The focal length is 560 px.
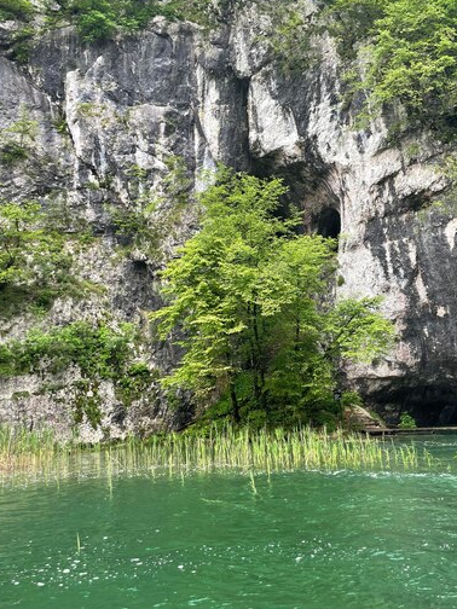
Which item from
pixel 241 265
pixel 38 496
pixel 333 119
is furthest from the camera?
pixel 333 119

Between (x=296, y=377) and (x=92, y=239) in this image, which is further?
(x=92, y=239)

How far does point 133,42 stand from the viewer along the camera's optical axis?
26.6m

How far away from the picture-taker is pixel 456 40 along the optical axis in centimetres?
2120

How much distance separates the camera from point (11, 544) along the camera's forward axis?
704 centimetres

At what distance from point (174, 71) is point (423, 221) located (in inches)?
554

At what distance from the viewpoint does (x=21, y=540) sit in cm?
717

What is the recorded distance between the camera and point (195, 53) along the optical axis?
86.4 ft

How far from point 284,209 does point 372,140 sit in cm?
598

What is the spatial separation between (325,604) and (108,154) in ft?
74.8

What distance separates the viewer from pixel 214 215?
20888 millimetres

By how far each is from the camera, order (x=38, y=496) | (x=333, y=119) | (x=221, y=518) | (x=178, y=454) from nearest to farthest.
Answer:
(x=221, y=518), (x=38, y=496), (x=178, y=454), (x=333, y=119)

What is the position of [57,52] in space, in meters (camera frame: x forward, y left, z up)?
(26.66, 8.21, 12.11)

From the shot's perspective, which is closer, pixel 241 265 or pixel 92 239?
pixel 241 265

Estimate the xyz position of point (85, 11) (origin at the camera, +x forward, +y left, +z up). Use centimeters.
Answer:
(2704, 700, 1434)

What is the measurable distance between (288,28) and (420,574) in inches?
990

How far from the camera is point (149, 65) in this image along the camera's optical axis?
26.4 meters

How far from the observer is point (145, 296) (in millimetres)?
23003

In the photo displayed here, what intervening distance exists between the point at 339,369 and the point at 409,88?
11123 millimetres

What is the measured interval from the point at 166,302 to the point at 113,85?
11076 millimetres

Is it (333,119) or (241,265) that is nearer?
(241,265)

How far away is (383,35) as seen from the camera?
2119 cm

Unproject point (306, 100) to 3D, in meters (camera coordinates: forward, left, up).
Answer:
(24.09, -3.43, 8.96)
